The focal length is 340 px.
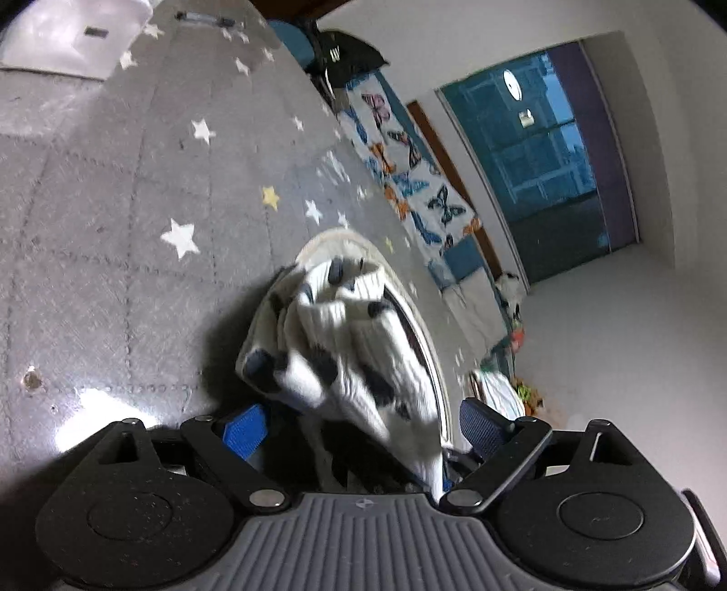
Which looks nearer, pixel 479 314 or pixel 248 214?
pixel 248 214

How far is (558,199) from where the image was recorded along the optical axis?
254.5cm

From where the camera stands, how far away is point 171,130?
6.36 inches

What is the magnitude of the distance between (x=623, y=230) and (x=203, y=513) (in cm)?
364.6

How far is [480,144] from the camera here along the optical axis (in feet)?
7.817

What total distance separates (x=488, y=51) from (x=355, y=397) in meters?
2.188

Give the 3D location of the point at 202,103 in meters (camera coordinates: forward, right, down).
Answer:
(0.196, -0.124, -0.164)

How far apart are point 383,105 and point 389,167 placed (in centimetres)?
36.5

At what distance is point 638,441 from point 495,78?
2.777 metres

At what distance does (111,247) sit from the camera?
11.3 cm

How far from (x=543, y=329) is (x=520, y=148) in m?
1.546

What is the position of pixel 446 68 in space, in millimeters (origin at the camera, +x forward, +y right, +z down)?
(1544, 475, -1476)

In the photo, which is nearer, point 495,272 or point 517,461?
point 517,461

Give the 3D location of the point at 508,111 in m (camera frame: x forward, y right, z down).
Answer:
(2.171, 1.150, -1.684)

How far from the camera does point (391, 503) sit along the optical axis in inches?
2.42

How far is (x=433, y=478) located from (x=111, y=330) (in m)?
0.143

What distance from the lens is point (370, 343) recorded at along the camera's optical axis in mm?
135

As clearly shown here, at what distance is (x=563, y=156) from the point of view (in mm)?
2298

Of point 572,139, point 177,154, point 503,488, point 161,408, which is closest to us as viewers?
point 503,488

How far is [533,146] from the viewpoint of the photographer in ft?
7.581

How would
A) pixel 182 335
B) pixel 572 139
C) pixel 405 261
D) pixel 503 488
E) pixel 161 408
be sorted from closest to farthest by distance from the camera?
1. pixel 503 488
2. pixel 161 408
3. pixel 182 335
4. pixel 405 261
5. pixel 572 139

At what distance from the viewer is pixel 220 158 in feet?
0.654

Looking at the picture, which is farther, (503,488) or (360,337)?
(360,337)
